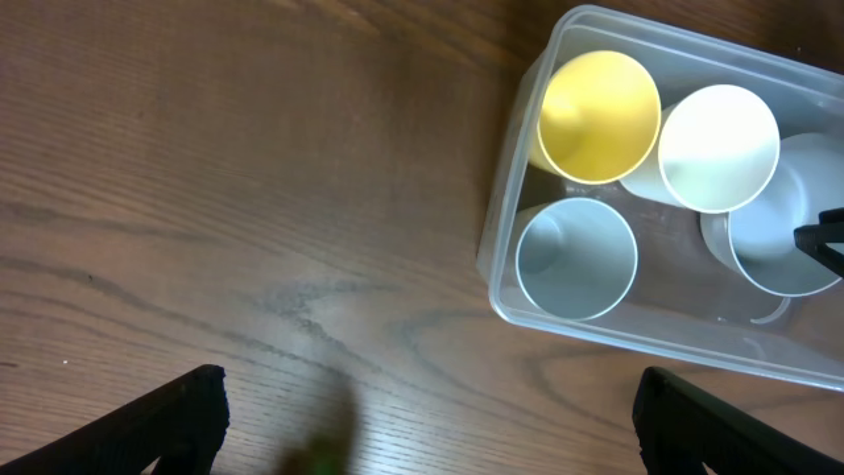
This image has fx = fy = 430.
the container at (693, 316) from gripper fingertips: 35.7 centimeters.
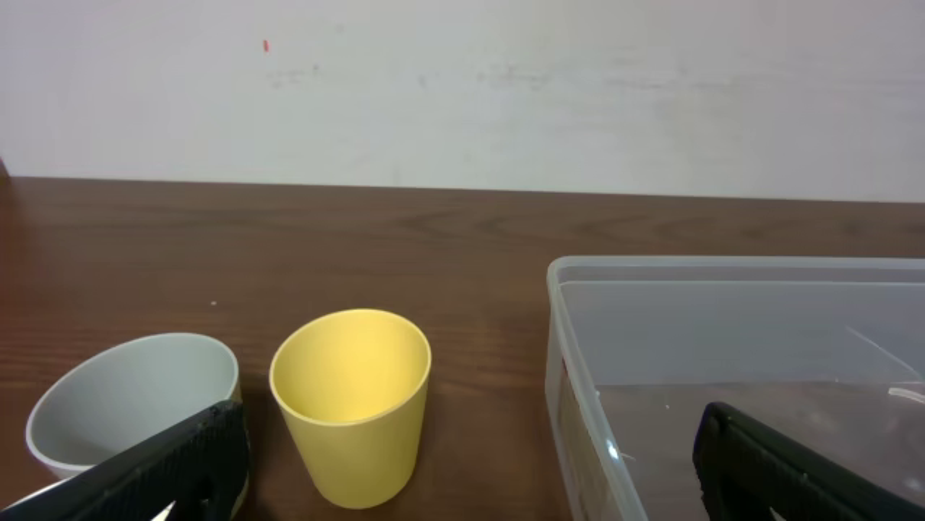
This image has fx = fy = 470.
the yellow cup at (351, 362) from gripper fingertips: 17.5 centimeters.
